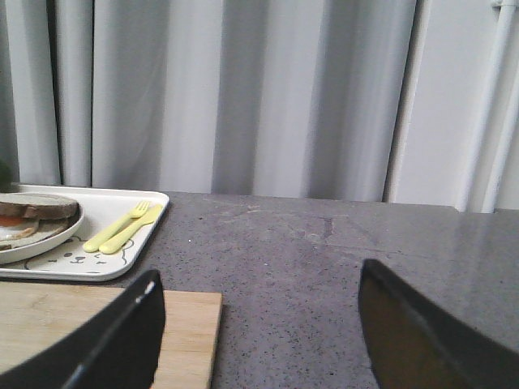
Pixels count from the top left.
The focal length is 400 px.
Prompt: How far is the plate seen at (17, 254) beyond where the jaws currently end, along the gripper axis?
[a] 0.17 m
[b] 0.09 m
[c] 0.30 m
Response: [c] 0.30 m

Prompt: Give the sideways, vertical and forward/back distances from the fingertips to the cutting board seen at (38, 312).
[a] left: 0.21 m, down: 0.17 m, forward: 0.21 m
[b] right: 0.21 m, down: 0.17 m, forward: 0.21 m
[c] left: 0.21 m, up: 0.17 m, forward: 0.21 m
[d] right: 0.21 m, up: 0.17 m, forward: 0.21 m
Response: [a] left: 0.21 m, down: 0.17 m, forward: 0.21 m

Prompt: distance from fingertips to the tray seen at (67, 263)?
[a] 0.71 m
[b] 0.43 m
Response: [b] 0.43 m

Prompt: Left or right of the claw is the plate seen at (17, 254)?
[a] right
[b] left
Response: [b] left

